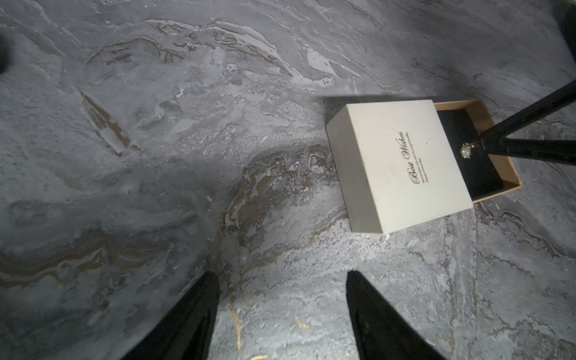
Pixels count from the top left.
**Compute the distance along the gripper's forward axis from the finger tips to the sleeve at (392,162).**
3.0 inches.

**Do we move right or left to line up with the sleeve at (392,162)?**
Right.

